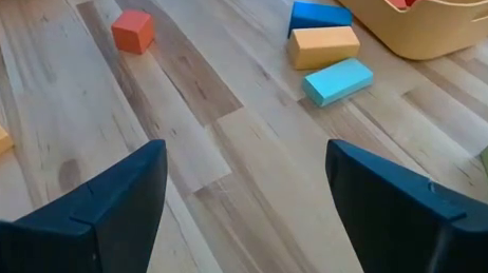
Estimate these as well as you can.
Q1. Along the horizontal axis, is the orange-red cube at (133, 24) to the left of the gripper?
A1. Yes

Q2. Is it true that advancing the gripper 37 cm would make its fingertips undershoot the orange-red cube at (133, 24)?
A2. No

